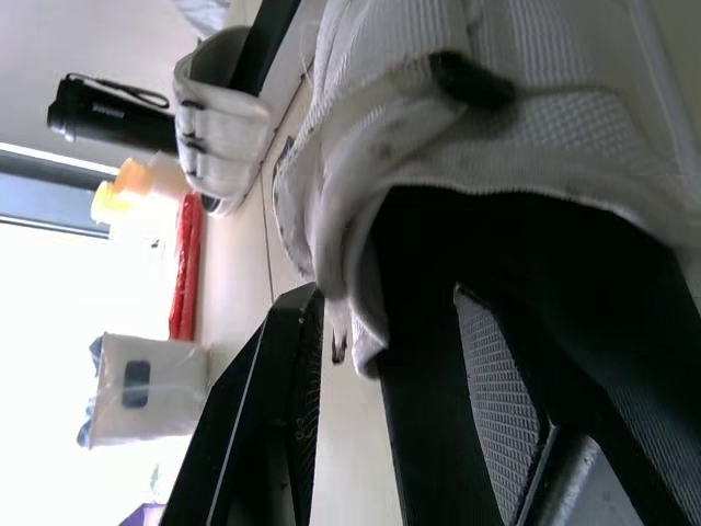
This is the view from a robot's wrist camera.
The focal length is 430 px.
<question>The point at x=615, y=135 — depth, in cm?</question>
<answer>7.3</answer>
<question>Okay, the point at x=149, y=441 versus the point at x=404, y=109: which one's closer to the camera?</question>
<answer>point at x=404, y=109</answer>
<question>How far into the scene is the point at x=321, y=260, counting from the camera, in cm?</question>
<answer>9.4</answer>
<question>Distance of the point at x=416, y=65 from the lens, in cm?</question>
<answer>7.4</answer>
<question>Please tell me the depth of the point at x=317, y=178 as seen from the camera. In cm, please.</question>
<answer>9.4</answer>
